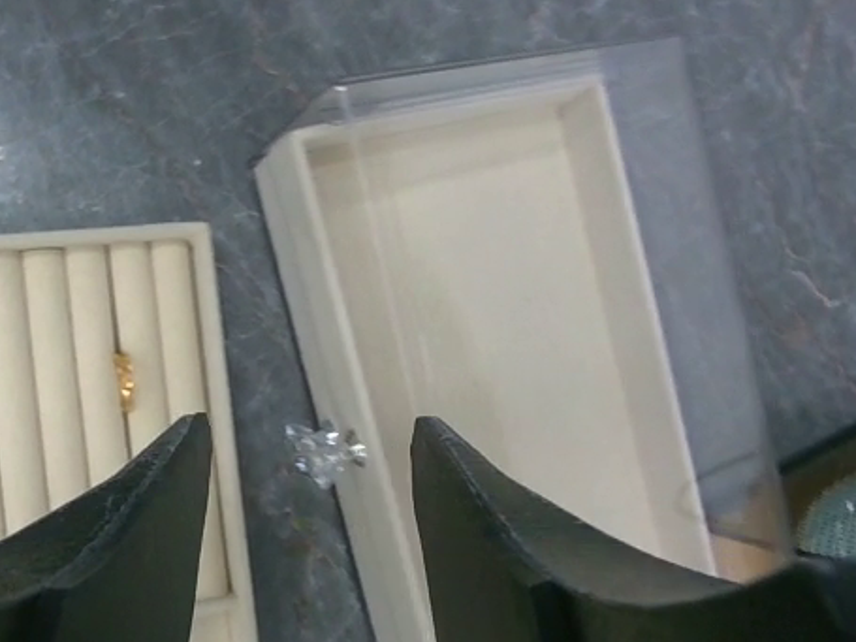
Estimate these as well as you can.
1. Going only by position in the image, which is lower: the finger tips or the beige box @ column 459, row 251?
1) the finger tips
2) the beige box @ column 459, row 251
1
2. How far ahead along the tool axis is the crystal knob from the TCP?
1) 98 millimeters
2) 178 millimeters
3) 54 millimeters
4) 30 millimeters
3
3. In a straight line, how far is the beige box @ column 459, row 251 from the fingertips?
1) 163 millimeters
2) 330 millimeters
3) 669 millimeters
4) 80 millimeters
1
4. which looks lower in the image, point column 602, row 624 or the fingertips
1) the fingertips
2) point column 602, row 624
2
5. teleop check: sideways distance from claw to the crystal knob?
Right by 4 millimeters.
